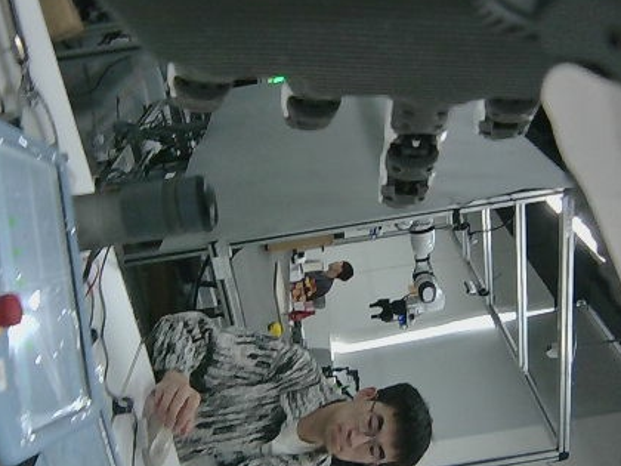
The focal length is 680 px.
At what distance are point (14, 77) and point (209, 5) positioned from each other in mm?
1030

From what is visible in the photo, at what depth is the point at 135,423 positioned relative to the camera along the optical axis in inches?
40.46

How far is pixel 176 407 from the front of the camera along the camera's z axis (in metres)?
1.029

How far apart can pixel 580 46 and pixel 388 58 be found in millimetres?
19

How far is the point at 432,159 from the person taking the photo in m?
0.148

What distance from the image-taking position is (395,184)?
16.0 cm

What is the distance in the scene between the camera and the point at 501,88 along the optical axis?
0.076m

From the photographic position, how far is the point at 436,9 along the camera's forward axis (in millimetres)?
65

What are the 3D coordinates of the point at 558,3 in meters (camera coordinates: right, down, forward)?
(0.022, -0.021, 0.061)

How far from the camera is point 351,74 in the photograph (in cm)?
7.8

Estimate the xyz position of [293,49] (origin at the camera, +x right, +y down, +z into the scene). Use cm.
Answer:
(-0.2, -2.0, 7.5)

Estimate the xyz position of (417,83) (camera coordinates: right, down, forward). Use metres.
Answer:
(0.012, -0.017, 0.078)

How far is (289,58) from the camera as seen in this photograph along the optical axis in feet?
0.250

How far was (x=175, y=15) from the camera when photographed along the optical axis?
7.2 centimetres
